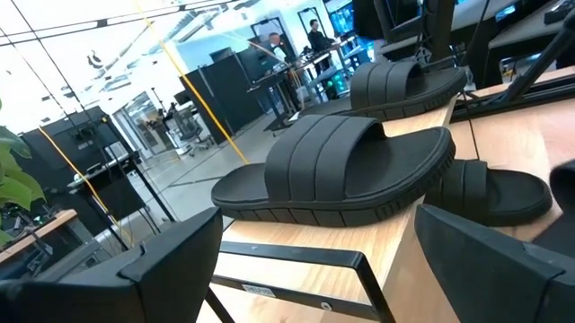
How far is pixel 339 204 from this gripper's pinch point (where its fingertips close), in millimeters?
117

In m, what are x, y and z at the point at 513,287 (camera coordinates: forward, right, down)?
(0.064, 0.049, 0.027)

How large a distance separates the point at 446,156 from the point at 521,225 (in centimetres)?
19.2

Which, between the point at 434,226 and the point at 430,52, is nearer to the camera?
the point at 434,226

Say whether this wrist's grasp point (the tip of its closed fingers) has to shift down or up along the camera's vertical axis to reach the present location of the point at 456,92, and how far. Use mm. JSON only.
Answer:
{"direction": "up", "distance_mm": 113}

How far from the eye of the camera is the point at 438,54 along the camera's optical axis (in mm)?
558

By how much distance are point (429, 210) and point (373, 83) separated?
335 millimetres

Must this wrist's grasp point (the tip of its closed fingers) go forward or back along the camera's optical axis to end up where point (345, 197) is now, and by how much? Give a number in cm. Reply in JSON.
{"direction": "forward", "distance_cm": 11.2}

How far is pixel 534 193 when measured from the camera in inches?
13.40

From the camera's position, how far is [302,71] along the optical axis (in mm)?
4895

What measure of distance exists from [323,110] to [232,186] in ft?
0.687

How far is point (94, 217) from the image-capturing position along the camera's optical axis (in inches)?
106.99

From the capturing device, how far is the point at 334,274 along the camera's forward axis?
0.189 meters

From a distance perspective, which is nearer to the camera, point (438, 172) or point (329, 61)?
point (438, 172)

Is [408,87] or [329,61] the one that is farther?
[329,61]

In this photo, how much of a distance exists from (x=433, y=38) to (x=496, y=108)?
0.681 ft

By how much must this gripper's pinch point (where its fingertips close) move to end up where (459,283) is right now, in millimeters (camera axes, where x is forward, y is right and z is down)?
(-29, 38, 15)

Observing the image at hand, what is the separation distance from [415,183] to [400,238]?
0.043 metres

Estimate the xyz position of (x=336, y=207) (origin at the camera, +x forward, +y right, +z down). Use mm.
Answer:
(226, 36, 33)

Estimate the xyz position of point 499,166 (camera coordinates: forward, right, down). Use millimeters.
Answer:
(447, 325, 3)

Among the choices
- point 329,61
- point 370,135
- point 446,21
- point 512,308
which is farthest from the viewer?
point 329,61

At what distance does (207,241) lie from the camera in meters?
0.092

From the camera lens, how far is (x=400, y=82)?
1.255 ft

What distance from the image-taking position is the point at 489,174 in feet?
1.301

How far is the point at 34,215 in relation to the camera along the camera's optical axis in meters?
2.443

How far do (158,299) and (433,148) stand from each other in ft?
0.740

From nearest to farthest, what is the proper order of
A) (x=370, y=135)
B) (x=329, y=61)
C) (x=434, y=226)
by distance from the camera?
(x=434, y=226) < (x=370, y=135) < (x=329, y=61)
